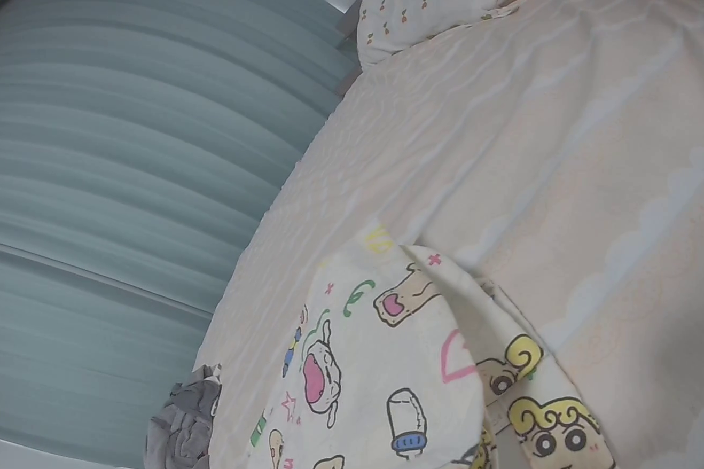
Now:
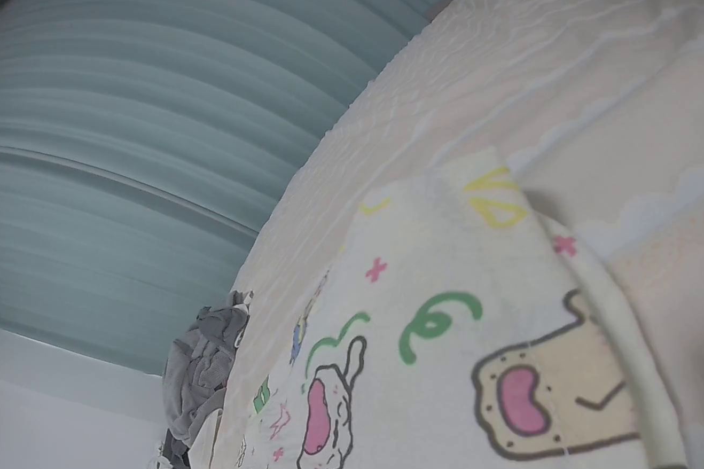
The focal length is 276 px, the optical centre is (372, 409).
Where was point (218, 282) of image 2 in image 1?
[179, 365]
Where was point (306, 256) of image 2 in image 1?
[273, 320]
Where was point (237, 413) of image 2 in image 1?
[228, 468]
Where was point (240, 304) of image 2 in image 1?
[210, 376]
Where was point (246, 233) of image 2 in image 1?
[200, 315]
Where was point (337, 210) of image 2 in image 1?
[294, 279]
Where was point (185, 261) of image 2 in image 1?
[144, 348]
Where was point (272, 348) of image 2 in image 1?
[256, 399]
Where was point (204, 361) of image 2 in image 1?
[184, 433]
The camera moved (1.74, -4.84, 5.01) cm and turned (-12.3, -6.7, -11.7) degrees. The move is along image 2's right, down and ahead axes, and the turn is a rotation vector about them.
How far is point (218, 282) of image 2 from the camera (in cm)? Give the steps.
In image 1: (179, 365)
Lens distortion: too large to triangulate
Estimated depth ~ 147.0 cm
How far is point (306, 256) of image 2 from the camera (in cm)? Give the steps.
In image 1: (273, 320)
Lens distortion: too large to triangulate
Estimated depth ~ 32.7 cm
